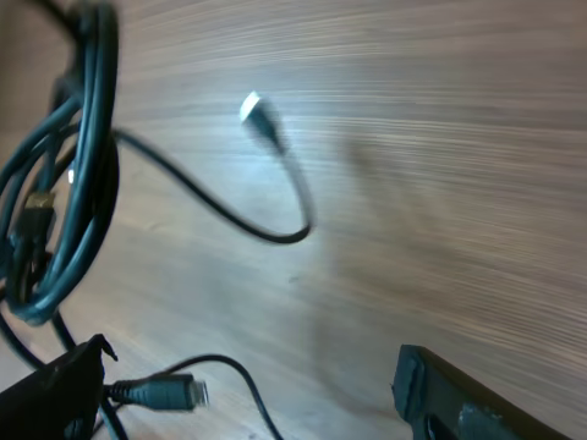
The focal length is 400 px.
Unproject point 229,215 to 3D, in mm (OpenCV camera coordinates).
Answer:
(-69, -5, 416)

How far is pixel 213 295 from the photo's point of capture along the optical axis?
0.420m

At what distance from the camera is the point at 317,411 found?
351 mm

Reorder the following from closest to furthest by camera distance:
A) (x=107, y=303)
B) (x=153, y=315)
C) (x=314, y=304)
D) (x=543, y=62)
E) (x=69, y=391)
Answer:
(x=69, y=391)
(x=543, y=62)
(x=314, y=304)
(x=153, y=315)
(x=107, y=303)

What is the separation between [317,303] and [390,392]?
0.299 feet

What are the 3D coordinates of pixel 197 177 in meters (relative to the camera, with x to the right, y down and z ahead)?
(-0.110, -0.048, 0.444)

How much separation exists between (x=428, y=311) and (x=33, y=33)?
813mm

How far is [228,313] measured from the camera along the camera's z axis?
0.409m

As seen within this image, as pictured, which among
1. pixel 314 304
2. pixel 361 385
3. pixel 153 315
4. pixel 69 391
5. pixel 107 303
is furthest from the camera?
pixel 107 303

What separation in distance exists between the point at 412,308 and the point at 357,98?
0.182 m

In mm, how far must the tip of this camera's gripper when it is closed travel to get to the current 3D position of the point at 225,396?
347

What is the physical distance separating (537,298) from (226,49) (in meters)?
0.373

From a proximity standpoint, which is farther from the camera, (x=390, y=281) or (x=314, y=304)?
(x=314, y=304)

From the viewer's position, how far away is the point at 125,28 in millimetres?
540

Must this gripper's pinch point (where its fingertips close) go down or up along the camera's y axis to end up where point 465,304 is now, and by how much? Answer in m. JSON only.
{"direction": "down", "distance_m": 0.027}

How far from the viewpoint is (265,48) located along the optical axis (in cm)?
40.7

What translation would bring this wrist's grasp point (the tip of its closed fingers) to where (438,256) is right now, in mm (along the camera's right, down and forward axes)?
(117, -7, 215)

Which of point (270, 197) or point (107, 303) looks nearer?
point (270, 197)

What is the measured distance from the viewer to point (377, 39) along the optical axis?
13.62 inches

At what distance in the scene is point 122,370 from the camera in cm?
49.0

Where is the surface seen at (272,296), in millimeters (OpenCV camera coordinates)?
(-21, 74, 383)

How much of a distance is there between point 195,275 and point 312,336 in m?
0.155

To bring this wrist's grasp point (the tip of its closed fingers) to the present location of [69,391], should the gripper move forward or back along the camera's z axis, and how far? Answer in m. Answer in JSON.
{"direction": "back", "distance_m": 0.021}

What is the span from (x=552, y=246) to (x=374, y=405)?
175 mm

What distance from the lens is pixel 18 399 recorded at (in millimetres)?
61

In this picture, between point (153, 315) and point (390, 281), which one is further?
point (153, 315)

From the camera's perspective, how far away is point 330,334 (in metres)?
0.349
